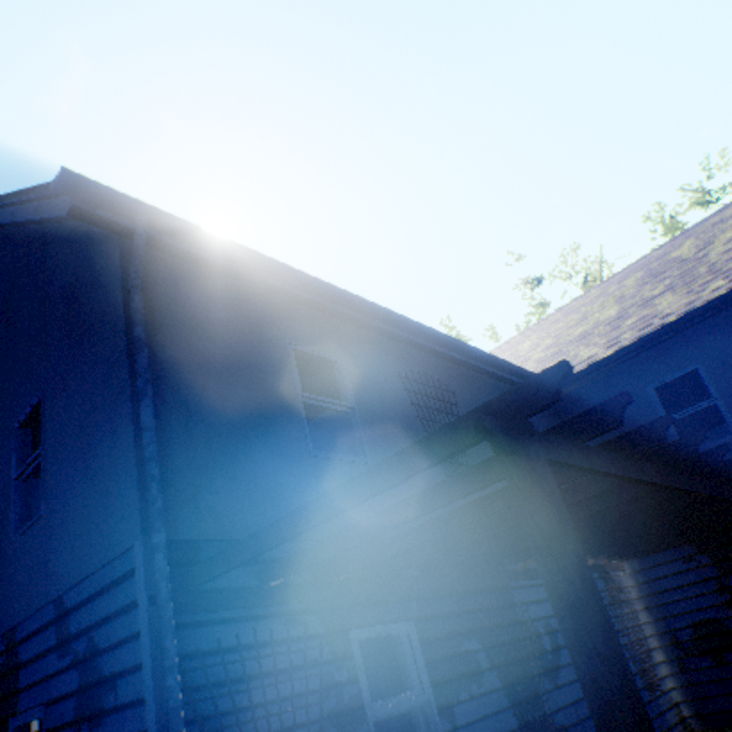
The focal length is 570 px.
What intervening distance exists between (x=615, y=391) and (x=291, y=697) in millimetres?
9810

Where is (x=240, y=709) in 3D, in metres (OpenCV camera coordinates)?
(-1.00, 2.73, 4.25)

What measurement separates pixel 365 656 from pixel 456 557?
58.6 inches

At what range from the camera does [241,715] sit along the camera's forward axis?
423 cm

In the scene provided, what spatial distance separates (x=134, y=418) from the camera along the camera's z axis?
4978 mm

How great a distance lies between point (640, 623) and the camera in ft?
34.3

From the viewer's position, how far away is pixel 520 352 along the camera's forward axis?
17.4 meters

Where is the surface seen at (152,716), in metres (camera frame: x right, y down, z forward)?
(-1.53, 2.51, 3.80)

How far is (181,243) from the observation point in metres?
6.41

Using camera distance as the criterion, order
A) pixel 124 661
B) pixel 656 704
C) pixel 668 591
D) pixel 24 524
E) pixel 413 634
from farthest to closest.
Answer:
pixel 668 591, pixel 656 704, pixel 24 524, pixel 413 634, pixel 124 661

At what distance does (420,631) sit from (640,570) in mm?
6806

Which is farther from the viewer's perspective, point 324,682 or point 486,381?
point 486,381

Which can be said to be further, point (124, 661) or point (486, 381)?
point (486, 381)

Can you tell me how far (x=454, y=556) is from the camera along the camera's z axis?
6424 millimetres

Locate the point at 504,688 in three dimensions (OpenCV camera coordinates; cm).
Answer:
(168, 393, 668)

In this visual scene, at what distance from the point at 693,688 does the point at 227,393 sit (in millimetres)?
9970

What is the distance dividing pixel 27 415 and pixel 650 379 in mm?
11045

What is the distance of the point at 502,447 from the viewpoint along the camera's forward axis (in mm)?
2591

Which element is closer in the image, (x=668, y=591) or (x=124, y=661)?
(x=124, y=661)

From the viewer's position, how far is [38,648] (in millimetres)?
5419

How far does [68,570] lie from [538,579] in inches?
261

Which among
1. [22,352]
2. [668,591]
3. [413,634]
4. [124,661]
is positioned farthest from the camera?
[668,591]

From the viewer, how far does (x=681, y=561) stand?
10.6 m
